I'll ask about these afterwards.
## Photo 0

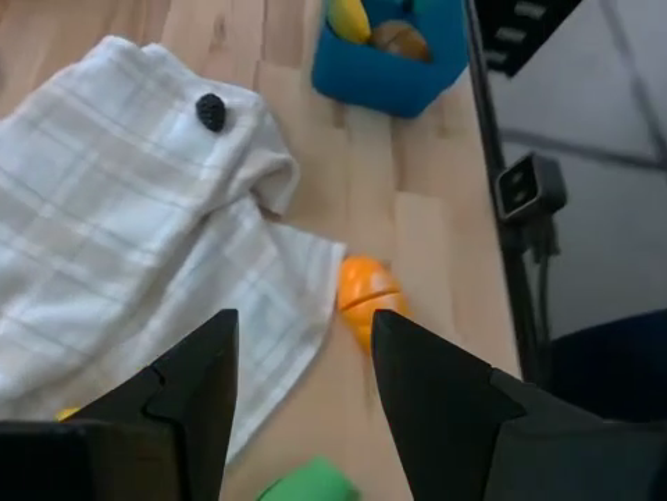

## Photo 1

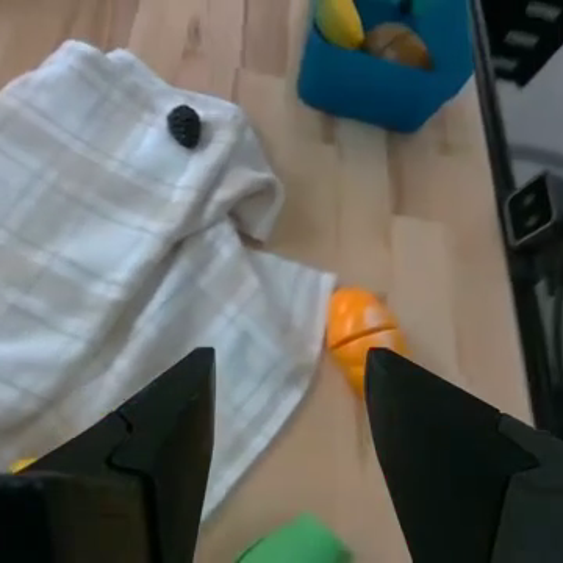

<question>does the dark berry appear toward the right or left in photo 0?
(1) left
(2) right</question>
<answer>1</answer>
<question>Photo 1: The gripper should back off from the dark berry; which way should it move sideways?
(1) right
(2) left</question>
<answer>1</answer>
